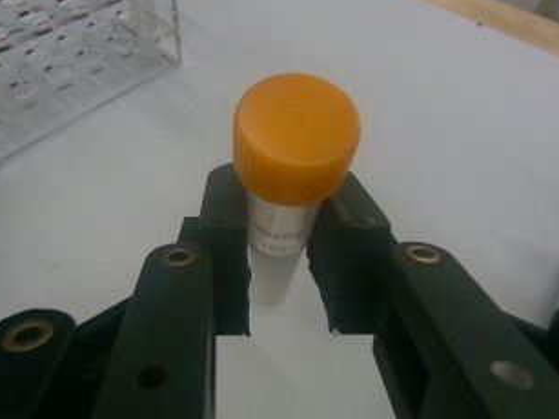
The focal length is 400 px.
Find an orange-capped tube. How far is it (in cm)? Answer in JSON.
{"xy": [292, 177], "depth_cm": 7.5}
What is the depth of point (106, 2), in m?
0.233
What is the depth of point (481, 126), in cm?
27.7
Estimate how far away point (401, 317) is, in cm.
7.3
